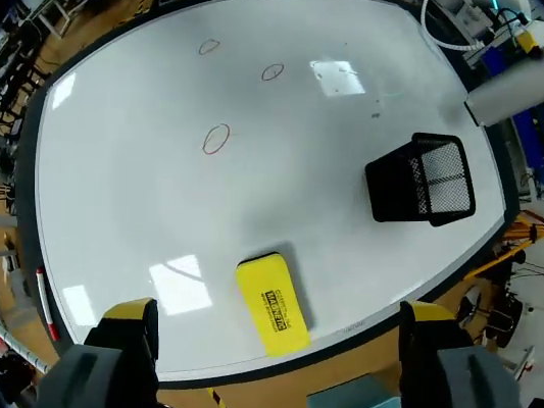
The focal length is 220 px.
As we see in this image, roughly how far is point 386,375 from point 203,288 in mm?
1570

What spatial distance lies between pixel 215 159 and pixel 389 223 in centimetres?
21.7

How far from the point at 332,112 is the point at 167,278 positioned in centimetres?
27.7

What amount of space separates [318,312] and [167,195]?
216mm

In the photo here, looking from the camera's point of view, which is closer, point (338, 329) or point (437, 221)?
point (437, 221)

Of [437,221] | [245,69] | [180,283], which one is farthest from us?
[245,69]

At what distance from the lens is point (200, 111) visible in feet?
0.761

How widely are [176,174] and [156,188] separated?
0.028 meters

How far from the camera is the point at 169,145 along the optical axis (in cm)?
22.6

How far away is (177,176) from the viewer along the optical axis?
223mm

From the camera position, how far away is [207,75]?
238 mm

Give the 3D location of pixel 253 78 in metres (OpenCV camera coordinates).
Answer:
(-0.024, -0.161, 0.241)

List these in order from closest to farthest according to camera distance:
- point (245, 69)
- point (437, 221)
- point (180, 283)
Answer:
1. point (437, 221)
2. point (180, 283)
3. point (245, 69)

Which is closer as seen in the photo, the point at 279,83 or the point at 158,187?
the point at 158,187

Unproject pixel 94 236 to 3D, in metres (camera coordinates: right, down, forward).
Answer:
(-0.233, 0.039, 0.208)

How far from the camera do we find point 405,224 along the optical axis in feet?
0.771

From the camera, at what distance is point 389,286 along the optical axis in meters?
0.226

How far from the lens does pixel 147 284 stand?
20.9 cm

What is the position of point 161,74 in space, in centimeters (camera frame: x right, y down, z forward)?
(-15.6, -18.2, 23.4)

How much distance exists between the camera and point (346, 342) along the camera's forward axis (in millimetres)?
221

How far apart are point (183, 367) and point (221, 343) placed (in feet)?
0.248

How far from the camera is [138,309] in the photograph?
74mm

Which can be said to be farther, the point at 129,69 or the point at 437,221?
the point at 129,69
